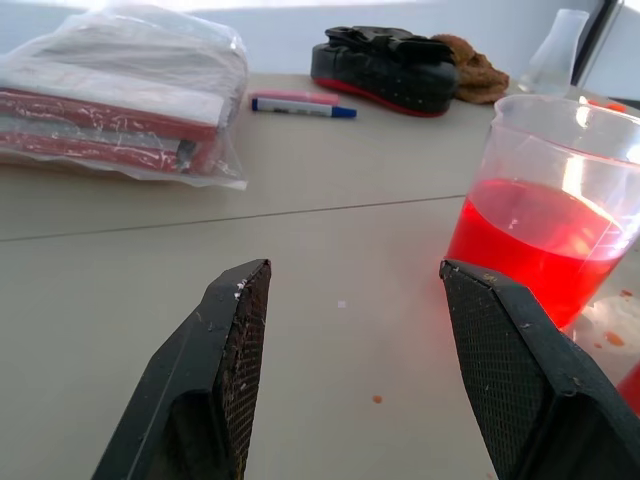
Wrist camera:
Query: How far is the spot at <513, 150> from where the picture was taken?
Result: 0.198 meters or so.
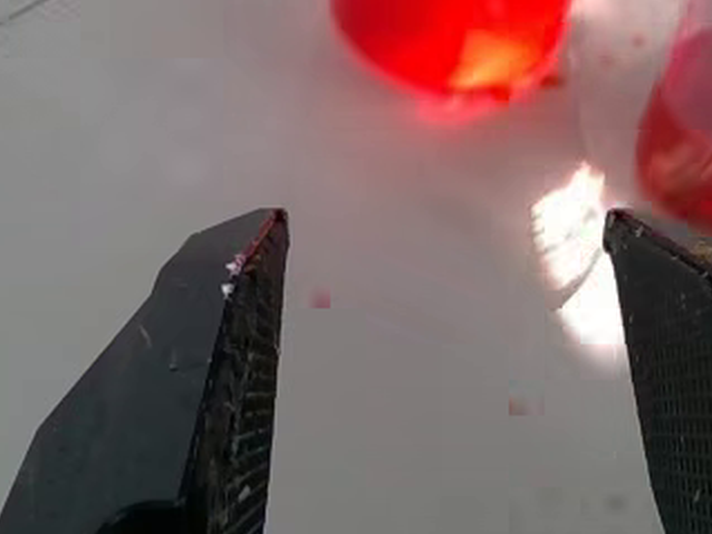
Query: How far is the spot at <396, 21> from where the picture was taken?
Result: 0.276 meters or so.
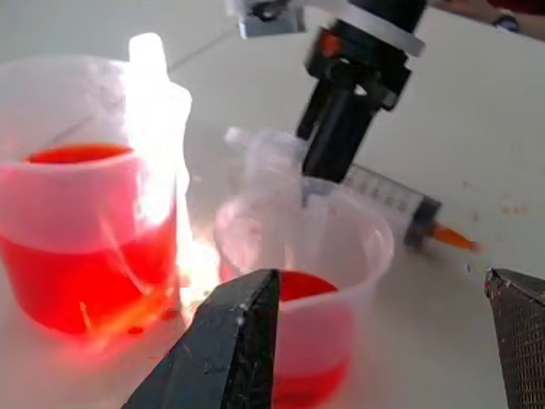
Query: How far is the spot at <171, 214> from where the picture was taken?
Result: 0.295 meters or so.
